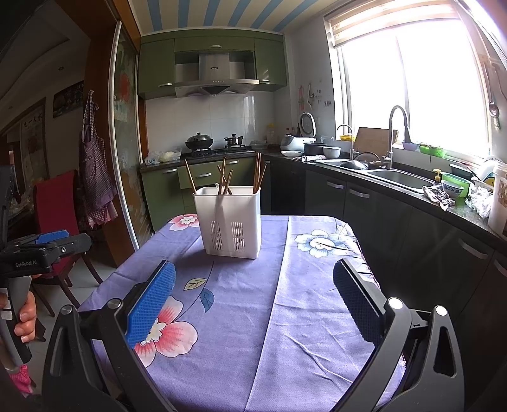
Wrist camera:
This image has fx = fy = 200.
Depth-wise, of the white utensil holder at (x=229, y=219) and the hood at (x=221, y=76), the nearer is the white utensil holder.
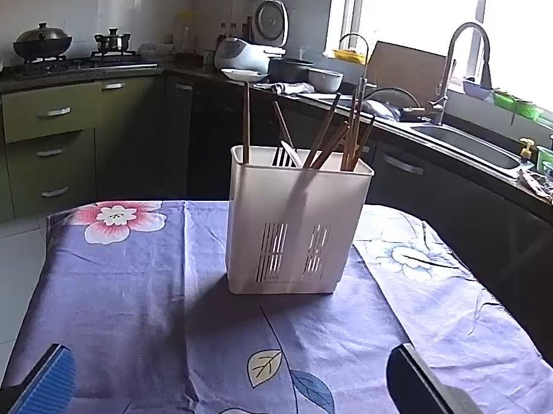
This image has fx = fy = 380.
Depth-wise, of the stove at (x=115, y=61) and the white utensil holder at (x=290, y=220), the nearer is the white utensil holder.
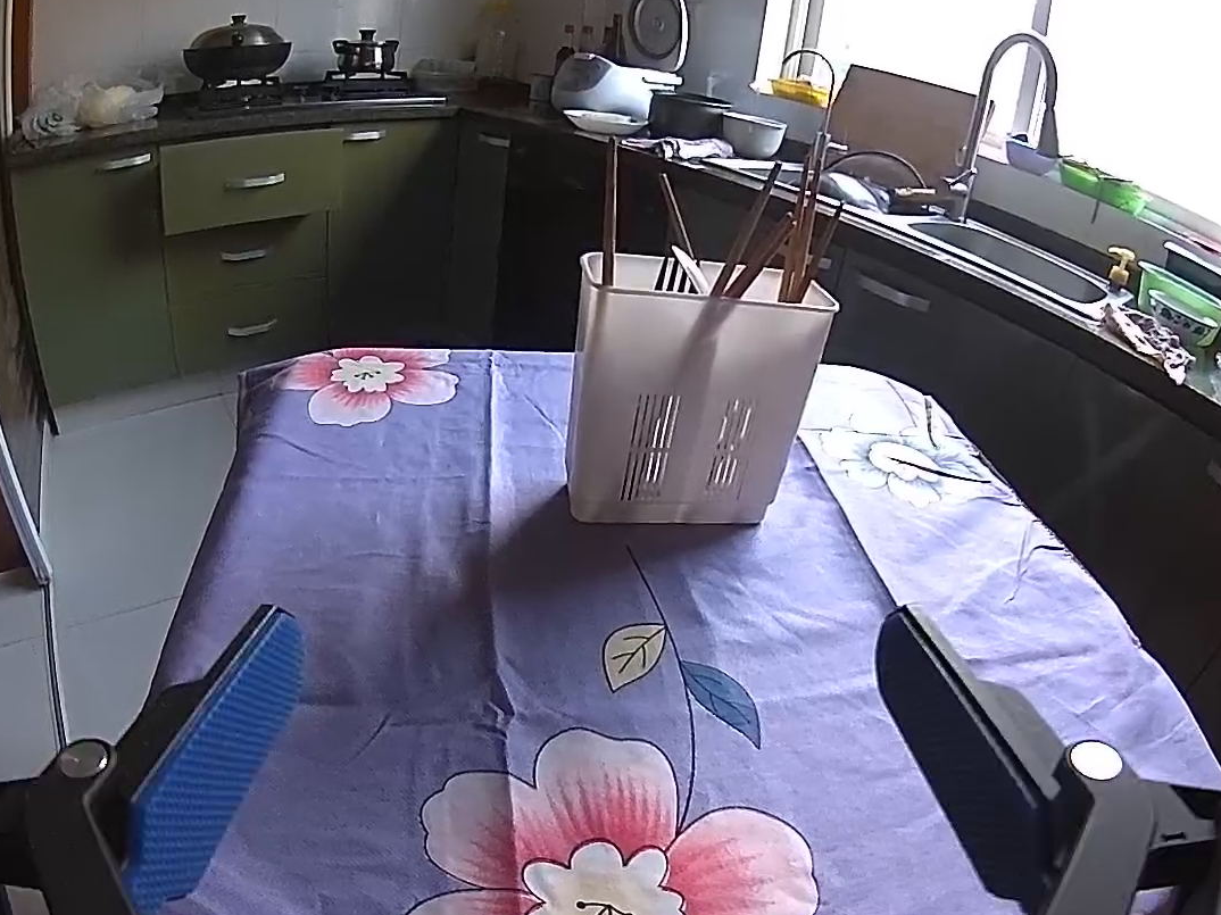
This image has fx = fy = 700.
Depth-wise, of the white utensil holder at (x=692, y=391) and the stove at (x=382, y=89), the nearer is the white utensil holder.
